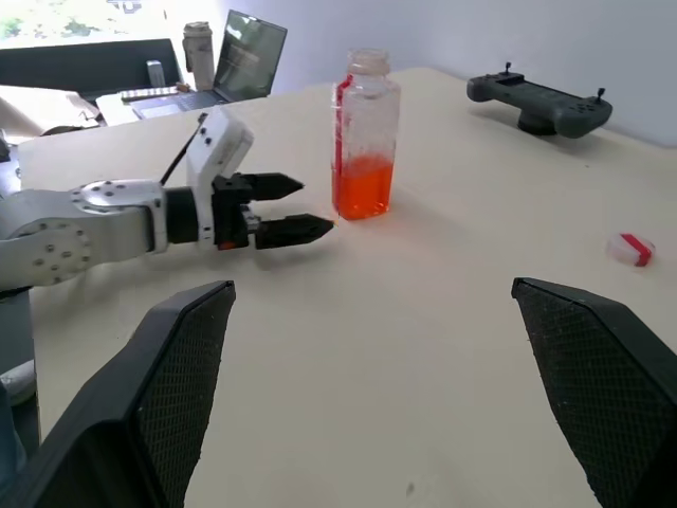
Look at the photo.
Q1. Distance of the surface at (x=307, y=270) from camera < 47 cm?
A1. yes

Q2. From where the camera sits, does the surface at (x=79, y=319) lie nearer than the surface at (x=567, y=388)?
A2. no

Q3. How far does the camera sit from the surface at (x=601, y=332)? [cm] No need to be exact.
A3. 7

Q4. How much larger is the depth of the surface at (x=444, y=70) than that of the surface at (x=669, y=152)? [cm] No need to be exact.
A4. 28

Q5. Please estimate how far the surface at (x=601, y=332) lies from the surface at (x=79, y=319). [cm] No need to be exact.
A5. 35

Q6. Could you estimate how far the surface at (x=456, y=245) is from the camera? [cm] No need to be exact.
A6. 40

